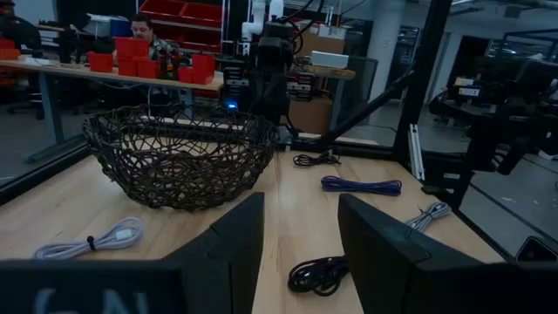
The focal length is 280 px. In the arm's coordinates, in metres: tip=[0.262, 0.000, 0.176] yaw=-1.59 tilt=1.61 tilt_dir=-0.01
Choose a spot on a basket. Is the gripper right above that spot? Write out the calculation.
Basket: pixel (183, 161)
Going straight down, the gripper lands: below the image
Offset right in the image ≈ -0.127 m
Offset up in the image ≈ 0.241 m
Image right, in the arm's axes = (cos(yaw), sin(yaw)) = (cos(-1.59), sin(-1.59)) = (-0.019, -1.000)
Image up, in the arm's axes = (-sin(yaw), cos(yaw)) = (1.000, -0.019)
Move = offset right × image right + offset up × image up = -0.127 × (-0.019, -1.000) + 0.241 × (1.000, -0.019) = (0.243, 0.122) m
Target = tip + move = (0.262, 0.000) + (0.243, 0.122) = (0.505, 0.122) m
Length of the move = √(0.243² + 0.122²) = 0.272 m
Lined up (within 0.02 m)? 0.272 ≥ 0.02, so no
